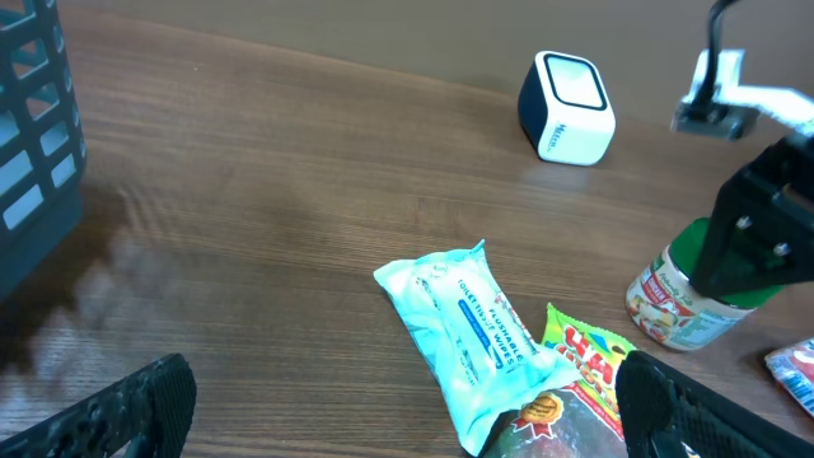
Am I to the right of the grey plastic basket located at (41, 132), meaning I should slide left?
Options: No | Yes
Yes
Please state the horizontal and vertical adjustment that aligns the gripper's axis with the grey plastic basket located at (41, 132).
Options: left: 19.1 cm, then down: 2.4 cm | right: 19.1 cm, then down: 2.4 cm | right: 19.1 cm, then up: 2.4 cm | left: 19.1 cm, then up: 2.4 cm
left: 19.1 cm, then up: 2.4 cm
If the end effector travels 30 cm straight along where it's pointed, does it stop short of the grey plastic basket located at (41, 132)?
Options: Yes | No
No
